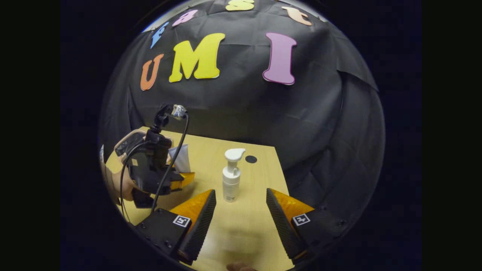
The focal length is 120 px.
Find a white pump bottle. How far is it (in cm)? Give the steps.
Pixel: (231, 176)
Edge pixels: (222, 172), (240, 175)
Size in the image = √((240 - 222)² + (175 - 172)²) = 18 px
Actual size ≈ 4.4 cm
Depth = focal length × actual size / size in the image = 120 × 4.4 / 18 = 29.3 cm
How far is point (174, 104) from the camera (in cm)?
65.6
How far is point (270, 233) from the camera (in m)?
0.271
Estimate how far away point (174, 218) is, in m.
0.067
